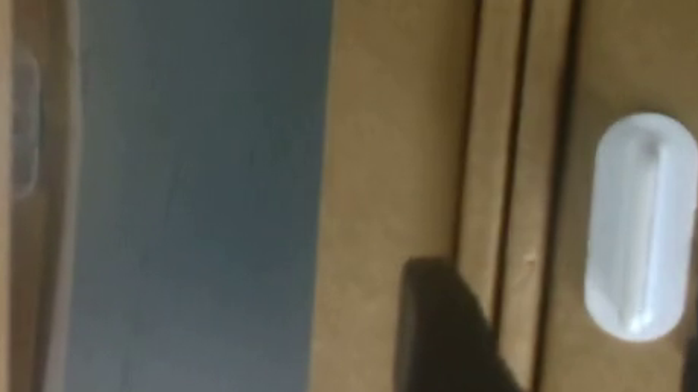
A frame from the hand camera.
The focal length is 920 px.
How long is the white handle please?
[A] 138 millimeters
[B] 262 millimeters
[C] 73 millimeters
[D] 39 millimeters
[D] 39 millimeters
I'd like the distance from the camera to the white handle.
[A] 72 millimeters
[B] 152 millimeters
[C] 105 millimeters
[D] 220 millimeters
[B] 152 millimeters
